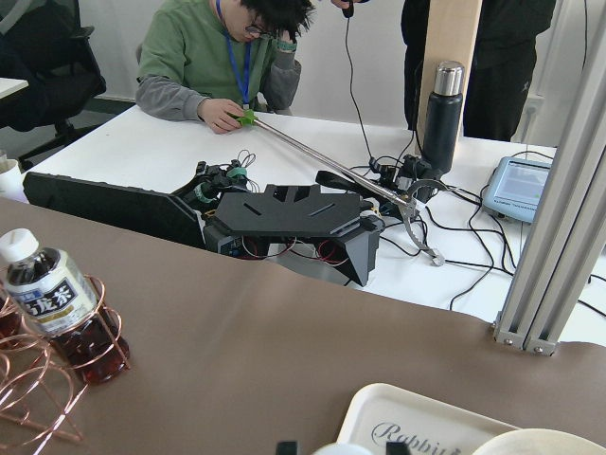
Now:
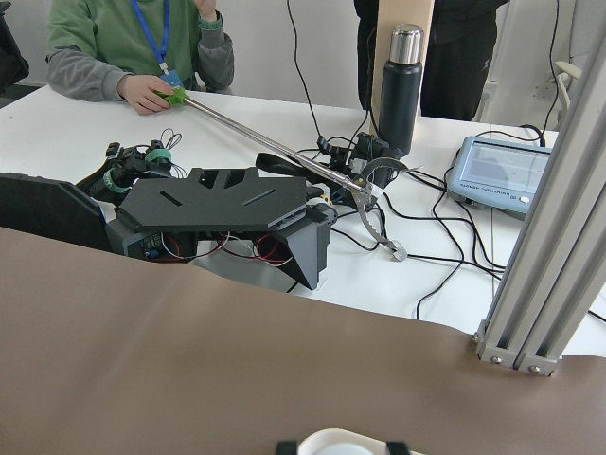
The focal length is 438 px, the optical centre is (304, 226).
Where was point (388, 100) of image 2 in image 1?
[432, 126]
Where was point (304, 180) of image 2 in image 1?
[358, 196]
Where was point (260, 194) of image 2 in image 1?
[323, 207]
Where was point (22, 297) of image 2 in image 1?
[146, 281]
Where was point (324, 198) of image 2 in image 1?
[374, 210]
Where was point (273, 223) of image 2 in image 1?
[334, 231]
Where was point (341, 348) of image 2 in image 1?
[387, 328]
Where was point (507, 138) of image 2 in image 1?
[541, 158]
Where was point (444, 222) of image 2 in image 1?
[478, 233]
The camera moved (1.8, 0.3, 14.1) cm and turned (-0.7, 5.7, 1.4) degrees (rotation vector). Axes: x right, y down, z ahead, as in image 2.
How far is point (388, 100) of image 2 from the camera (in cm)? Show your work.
In image 1: (432, 126)
Lens distortion: small
With the camera's turn undone = (432, 126) rotated by (0.7, -5.7, -1.4) degrees = (384, 120)
Shift in y = 120 - 100 = 20 px
Pixels from centre = 120 - 226 = -106 px
Depth = (focal length * move down - pixels from centre * move ahead) / shift = (438 * 0.3 - (-106) * 14.1) / 20 = (131.4 - (-1494.6)) / 20 = 1626 / 20 = 81.3 cm
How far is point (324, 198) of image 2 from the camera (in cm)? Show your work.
In image 1: (374, 210)
Lens distortion: small
With the camera's turn undone = (374, 210) rotated by (0.7, -5.7, -1.4) degrees = (329, 204)
Shift in y = 204 - 198 = 6 px, too small to triangulate
Depth by eye ≈ 69.3 cm
